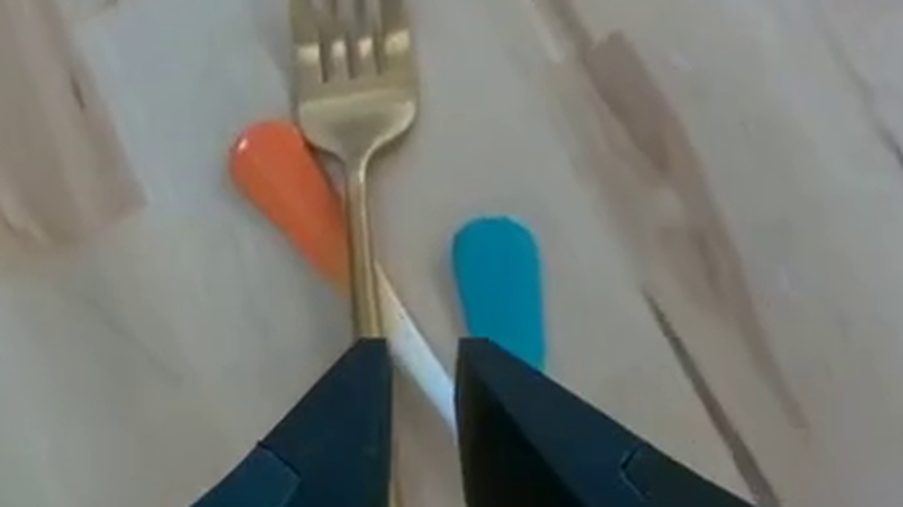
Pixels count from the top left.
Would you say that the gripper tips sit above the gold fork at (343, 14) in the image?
no
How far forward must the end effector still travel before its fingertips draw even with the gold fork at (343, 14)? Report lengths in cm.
9.7
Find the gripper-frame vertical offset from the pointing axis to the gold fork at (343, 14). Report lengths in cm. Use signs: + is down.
-3.8
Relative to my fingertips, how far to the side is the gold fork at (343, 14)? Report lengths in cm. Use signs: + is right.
-1.4
